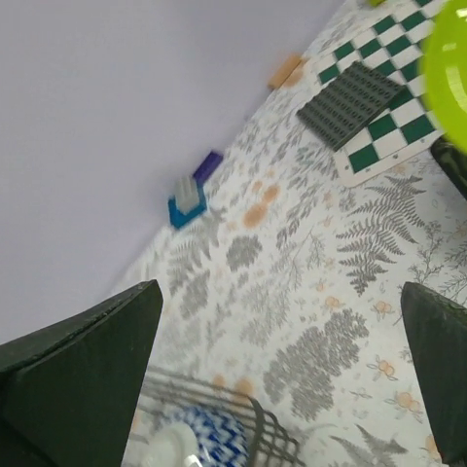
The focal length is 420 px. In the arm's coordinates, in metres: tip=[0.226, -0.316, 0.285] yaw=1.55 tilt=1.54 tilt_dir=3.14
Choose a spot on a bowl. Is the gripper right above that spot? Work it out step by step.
Bowl: at (209, 440)
Spot straight below the gripper: (459, 441)
Gap right in the image: about -0.202 m
Gap up in the image: about 0.011 m
Image right, in the arm's axes = (cos(yaw), sin(yaw)) = (cos(1.55), sin(1.55)) = (0.021, 1.000)
Image up, in the arm's axes = (-sin(yaw), cos(yaw)) = (-1.000, 0.021)
Move = gap right * image right + gap up * image up = -0.202 * (0.021, 1.000) + 0.011 * (-1.000, 0.021) = (-0.015, -0.202) m
Target = tip + move = (0.226, -0.316) + (-0.015, -0.202) = (0.211, -0.518) m
Length of the move = sqrt((-0.015)^2 + (-0.202)^2) = 0.203 m
Lined up (within 0.02 m)? 0.203 >= 0.02, so no
